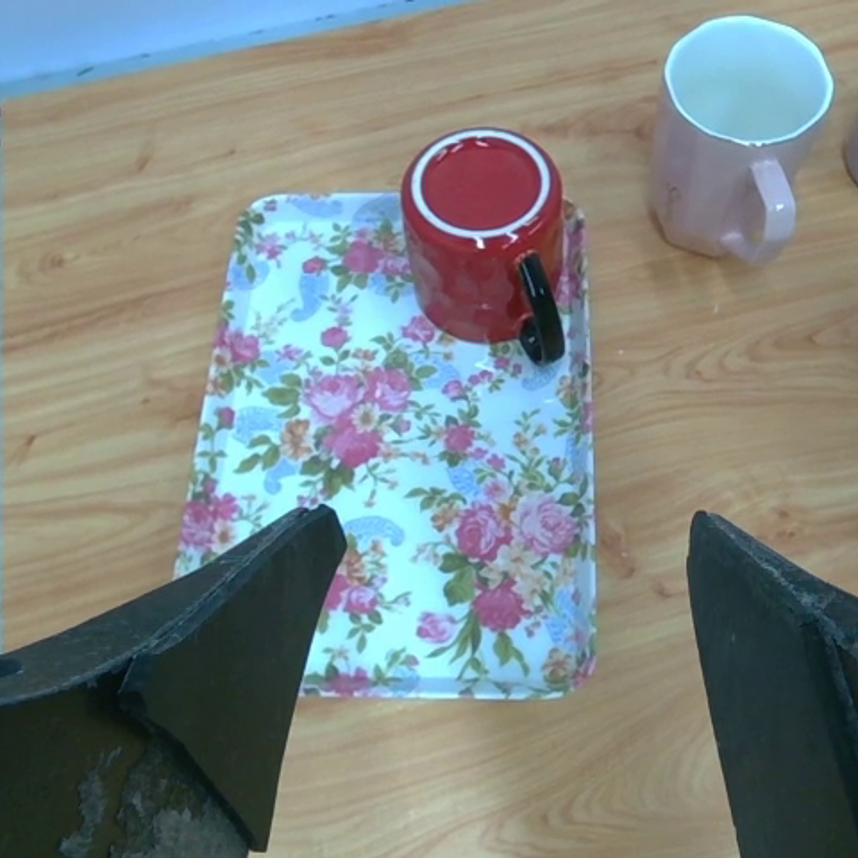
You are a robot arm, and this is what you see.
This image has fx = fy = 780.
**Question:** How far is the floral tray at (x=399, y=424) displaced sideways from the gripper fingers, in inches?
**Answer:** Left 2.4 inches

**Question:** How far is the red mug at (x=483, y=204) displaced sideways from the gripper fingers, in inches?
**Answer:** Left 0.5 inches

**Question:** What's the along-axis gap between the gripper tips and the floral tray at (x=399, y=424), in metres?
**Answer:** 0.196 metres

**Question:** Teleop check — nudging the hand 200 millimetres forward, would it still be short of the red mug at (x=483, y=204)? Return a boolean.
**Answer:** True

